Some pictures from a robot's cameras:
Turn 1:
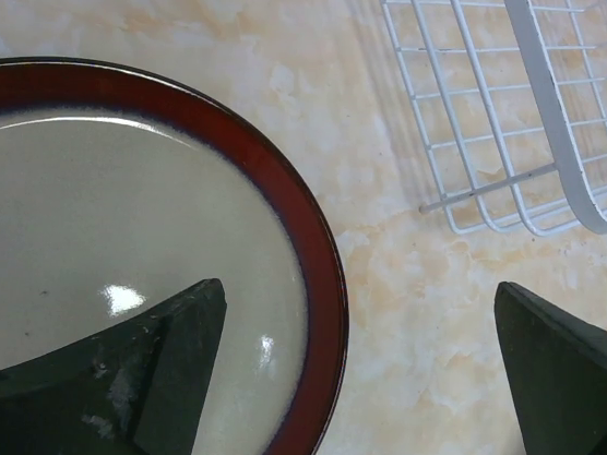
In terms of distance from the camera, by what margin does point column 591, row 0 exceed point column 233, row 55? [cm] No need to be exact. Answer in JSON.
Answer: {"value_cm": 17}
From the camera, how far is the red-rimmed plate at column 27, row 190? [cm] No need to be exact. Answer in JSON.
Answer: {"value_cm": 19}
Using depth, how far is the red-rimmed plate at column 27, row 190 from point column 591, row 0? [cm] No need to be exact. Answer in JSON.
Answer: {"value_cm": 48}
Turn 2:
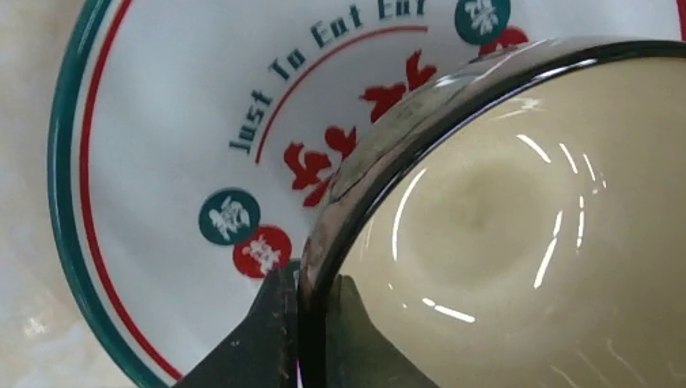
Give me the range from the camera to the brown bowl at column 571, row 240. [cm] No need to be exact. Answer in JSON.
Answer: {"value_cm": 18}
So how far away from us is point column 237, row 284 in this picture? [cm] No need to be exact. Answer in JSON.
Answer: {"value_cm": 18}
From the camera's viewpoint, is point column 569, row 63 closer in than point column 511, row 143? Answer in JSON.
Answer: {"value": true}
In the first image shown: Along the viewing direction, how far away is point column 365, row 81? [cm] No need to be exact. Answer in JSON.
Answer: {"value_cm": 28}
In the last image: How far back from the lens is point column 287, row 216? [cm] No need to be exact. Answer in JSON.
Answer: {"value_cm": 18}
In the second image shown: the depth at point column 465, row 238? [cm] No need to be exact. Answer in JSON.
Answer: {"value_cm": 18}
